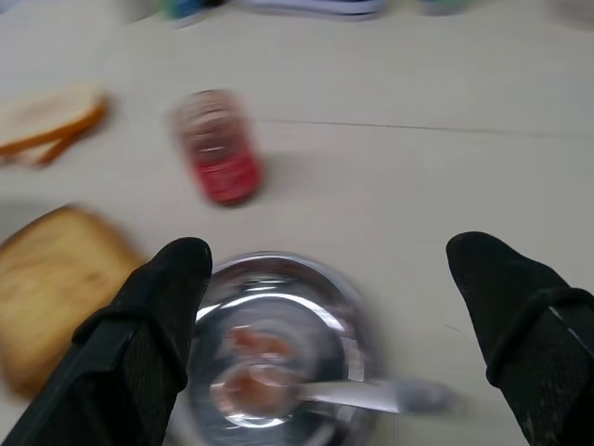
1. Measure the width of the jar located at <217, 146> from the image.
Around 4.8 cm.
2. Report the longest visible dimension of the jar located at <217, 146>.
Around 9.0 cm.
3. Which is the more faraway one, the bread slice located at <33, 121> or the jar located at <217, 146>?
The bread slice.
